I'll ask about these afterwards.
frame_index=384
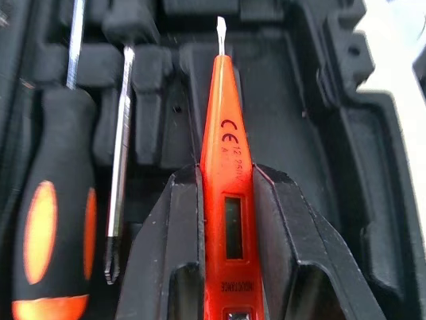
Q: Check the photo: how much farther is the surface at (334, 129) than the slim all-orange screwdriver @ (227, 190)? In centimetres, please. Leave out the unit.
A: 3.2
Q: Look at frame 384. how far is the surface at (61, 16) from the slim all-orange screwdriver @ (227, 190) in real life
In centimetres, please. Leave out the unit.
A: 11.3
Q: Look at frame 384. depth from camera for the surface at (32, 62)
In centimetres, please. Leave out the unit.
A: 12.1
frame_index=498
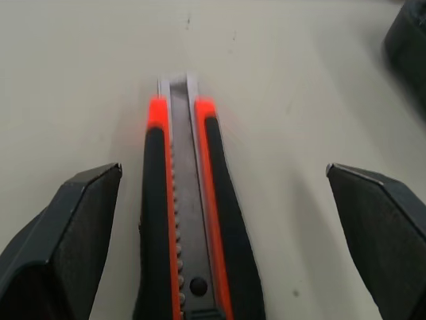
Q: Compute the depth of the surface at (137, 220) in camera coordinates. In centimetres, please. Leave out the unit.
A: 10.6
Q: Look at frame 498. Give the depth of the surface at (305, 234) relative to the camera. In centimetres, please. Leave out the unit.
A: 11.4
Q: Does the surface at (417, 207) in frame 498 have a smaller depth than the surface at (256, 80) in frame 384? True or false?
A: true
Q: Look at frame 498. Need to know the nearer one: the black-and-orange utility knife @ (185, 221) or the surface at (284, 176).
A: black-and-orange utility knife @ (185, 221)
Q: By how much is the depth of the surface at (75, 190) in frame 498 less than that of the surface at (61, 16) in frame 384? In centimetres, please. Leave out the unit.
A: 6.5
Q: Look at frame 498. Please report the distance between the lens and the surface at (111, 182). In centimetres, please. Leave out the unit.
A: 9.7
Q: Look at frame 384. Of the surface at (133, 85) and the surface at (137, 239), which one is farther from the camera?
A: surface at (133, 85)
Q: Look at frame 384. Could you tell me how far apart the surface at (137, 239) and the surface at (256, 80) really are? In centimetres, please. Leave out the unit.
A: 9.8
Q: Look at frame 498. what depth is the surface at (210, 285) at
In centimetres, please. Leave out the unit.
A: 9.2
